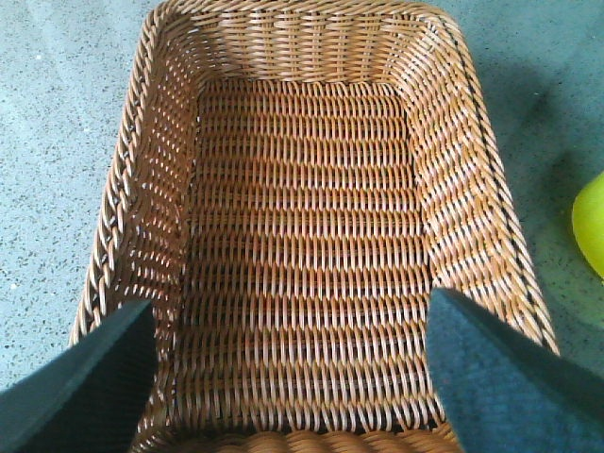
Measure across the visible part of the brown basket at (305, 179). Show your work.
Physical size ~ 24.3 cm
Opposite edges: (99, 226), (518, 226)
Size in pixels = 518 - 99 = 419 px
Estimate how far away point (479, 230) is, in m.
0.291
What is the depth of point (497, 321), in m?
0.090
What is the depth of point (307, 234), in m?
0.325
